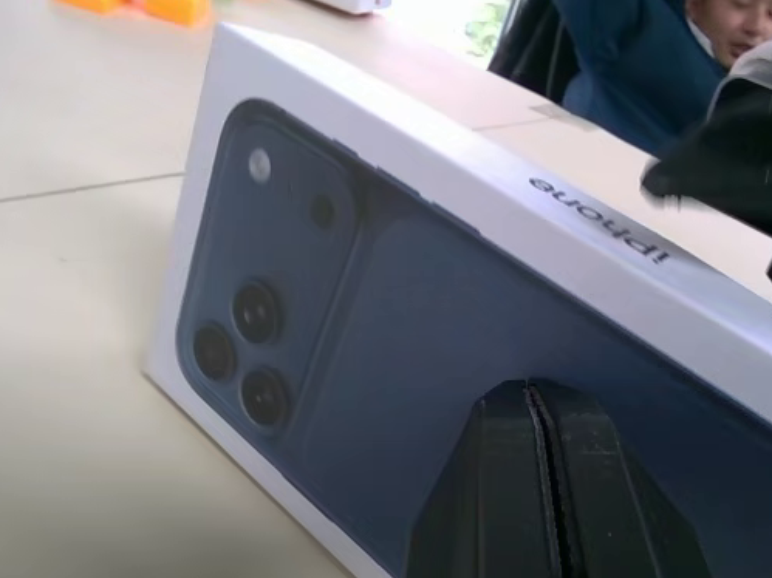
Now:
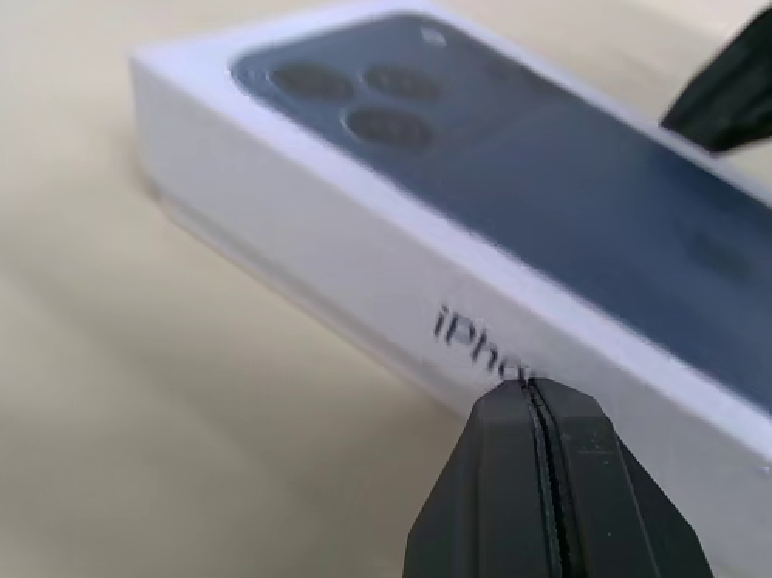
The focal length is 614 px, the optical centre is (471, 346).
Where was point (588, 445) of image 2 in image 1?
on the gripper
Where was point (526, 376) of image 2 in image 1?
on the gripper
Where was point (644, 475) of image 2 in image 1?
on the gripper
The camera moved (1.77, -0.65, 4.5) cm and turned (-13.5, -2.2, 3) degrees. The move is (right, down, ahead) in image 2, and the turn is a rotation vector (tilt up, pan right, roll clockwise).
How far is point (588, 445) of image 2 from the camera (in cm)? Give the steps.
Same point in image 1: it moves with the camera, so can't triangulate
Depth ≈ 7.3 cm
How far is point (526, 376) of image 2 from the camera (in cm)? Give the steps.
Same point in image 1: it moves with the camera, so can't triangulate
Depth ≈ 9.8 cm
